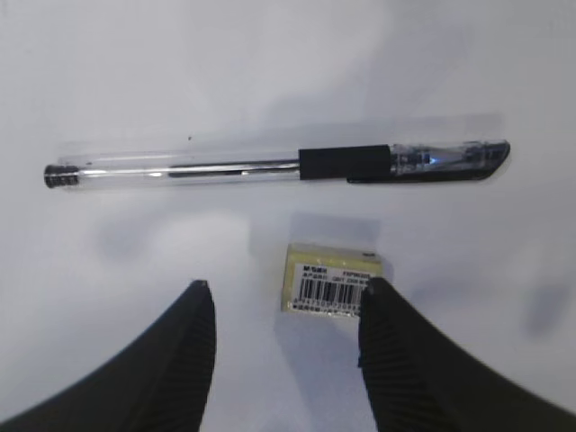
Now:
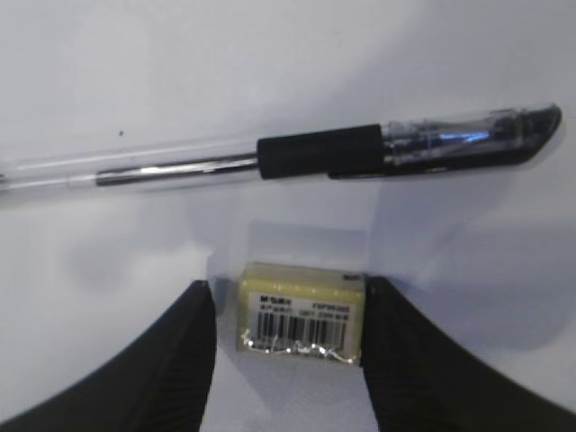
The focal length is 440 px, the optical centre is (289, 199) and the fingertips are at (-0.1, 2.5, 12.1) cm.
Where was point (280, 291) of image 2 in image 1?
[319, 262]
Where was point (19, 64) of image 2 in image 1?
[113, 74]
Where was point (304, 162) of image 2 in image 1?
[335, 167]
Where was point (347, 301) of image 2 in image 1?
[368, 270]
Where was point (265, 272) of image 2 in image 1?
[304, 249]
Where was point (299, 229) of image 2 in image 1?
[327, 219]
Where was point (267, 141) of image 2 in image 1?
[306, 151]
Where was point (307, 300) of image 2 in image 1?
[339, 269]
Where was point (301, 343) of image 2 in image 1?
[333, 303]
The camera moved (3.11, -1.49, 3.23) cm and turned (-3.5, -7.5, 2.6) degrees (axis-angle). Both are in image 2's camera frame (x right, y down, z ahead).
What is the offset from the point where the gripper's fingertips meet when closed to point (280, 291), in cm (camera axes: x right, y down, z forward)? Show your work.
Match in image 1: (319, 262)
Lens distortion: small
Corrected for the turn = (319, 262) rotated by (3.5, 7.5, -2.6) degrees = (380, 233)
Shift in x = 380 - 280 = 100 px
Pixels from centre = 380 - 289 = 91 px
Depth = (focal length * move right - pixels from centre * move ahead) / shift = (440 * 3.11 - 91 * 3.23) / 100 = (1368.4 - 293.93) / 100 = 1074.47 / 100 = 10.7 cm
Right of the camera = (x - centre x) * depth / focal length = (280 - 289) * 10.7 / 440 = -0.2 cm
Down from the camera = (y - centre y) * depth / focal length = (291 - 199) * 10.7 / 440 = 2.2 cm
Offset = (right, down, depth) - fingertips = (-0.2, 2.2, 10.7) - (-0.1, 2.5, 12.1) = (-0.1, -0.3, -1.4) cm
Would the fingertips close on that exact spot? yes
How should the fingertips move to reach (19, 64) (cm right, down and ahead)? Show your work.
Match in image 1: (113, 74)
Lens distortion: small
Corrected for the turn = (113, 74) rotated by (3.5, 7.5, -2.6) degrees = (168, 57)
Shift in x = 168 - 19 = 149 px
Pixels from centre = 168 - 289 = -121 px
Depth = (focal length * move right - pixels from centre * move ahead) / shift = (440 * 3.11 - (-121) * 3.23) / 149 = (1368.4 - (-390.83)) / 149 = 1759.23 / 149 = 11.8 cm
Right of the camera = (x - centre x) * depth / focal length = (19 - 289) * 11.8 / 440 = -7.2 cm
Down from the camera = (y - centre y) * depth / focal length = (64 - 199) * 11.8 / 440 = -3.6 cm
Offset = (right, down, depth) - fingertips = (-7.2, -3.6, 11.8) - (-0.1, 2.5, 12.1) = (-7.1, -6.1, -0.3) cm
Would the fingertips close on that exact spot? no
